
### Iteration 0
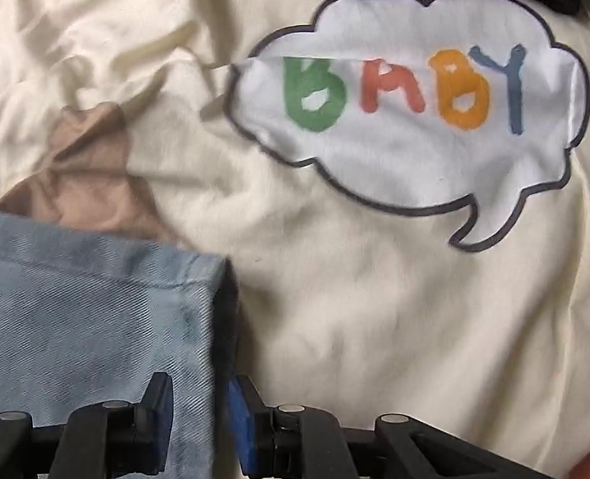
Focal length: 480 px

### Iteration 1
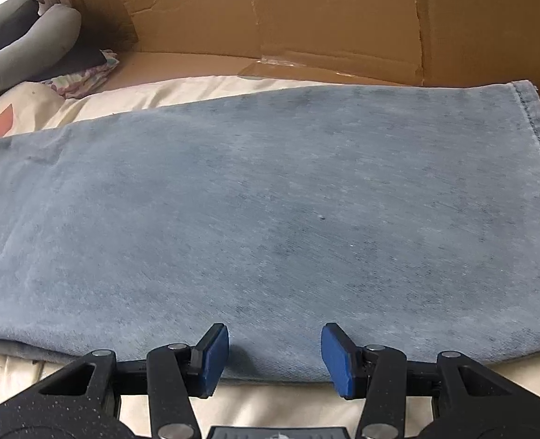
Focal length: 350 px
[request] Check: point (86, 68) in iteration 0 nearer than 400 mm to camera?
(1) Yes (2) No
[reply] (1)
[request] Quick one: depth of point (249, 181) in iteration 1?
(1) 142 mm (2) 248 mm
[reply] (2)
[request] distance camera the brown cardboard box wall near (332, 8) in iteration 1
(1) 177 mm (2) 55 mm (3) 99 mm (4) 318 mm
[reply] (4)
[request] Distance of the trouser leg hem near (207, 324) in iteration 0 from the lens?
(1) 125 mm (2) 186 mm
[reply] (2)
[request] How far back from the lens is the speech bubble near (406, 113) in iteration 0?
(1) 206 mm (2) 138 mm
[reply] (1)
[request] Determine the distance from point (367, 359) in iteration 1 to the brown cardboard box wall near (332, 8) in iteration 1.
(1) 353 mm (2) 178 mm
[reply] (1)
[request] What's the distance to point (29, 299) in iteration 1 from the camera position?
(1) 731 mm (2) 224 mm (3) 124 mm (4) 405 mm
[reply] (2)
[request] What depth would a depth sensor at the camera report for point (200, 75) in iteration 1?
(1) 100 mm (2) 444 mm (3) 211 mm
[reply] (2)
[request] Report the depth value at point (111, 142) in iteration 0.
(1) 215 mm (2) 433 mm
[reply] (1)
